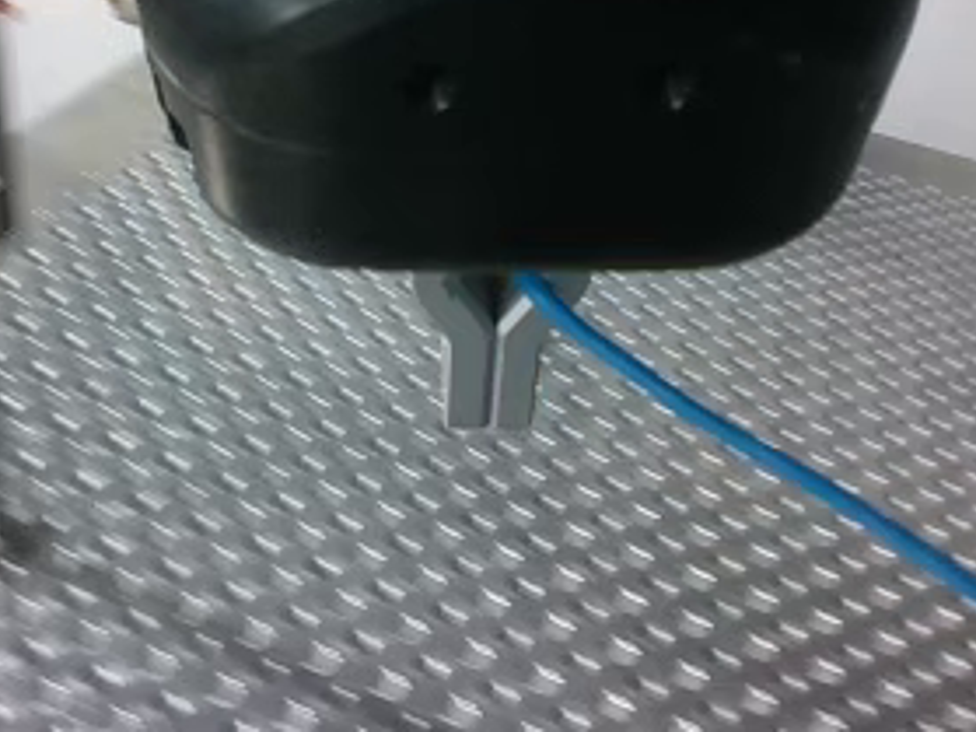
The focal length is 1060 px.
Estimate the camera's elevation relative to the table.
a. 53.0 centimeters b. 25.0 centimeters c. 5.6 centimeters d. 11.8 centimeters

b.

